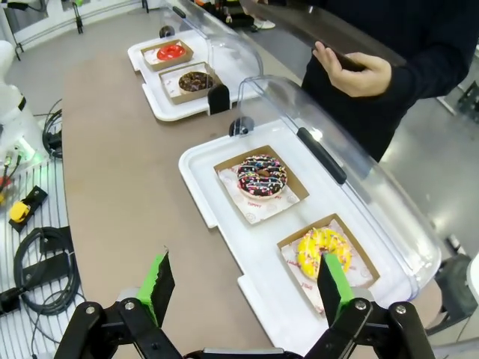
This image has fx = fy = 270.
The chocolate sprinkle donut at x=193, y=81 is placed, relative to the yellow donut at x=318, y=241, to the left in this shot.
Seen from the camera, the offset of the red-glazed donut at x=172, y=51 from the white tray at x=290, y=321 is 288 mm left, 629 mm up and 373 mm forward.
In this photo, the way the sprinkled chocolate donut at x=262, y=175 must go, left or right, to reach the red-glazed donut at x=172, y=51 is left.
Toward the yellow donut at x=318, y=241, the chocolate sprinkle donut at x=193, y=81 must move in the image in this vertical direction: down.
The vertical direction in the picture that takes the sprinkled chocolate donut at x=262, y=175 to the chocolate sprinkle donut at x=193, y=81 is up.
the depth move for the chocolate sprinkle donut at x=193, y=81 to reach the white tray at x=290, y=321, relative to the camera, is closer
In distance from the camera, the red-glazed donut at x=172, y=51 compared with the sprinkled chocolate donut at x=262, y=175 is farther.
the depth move for the yellow donut at x=318, y=241 to reach the red-glazed donut at x=172, y=51, relative to the camera, is farther
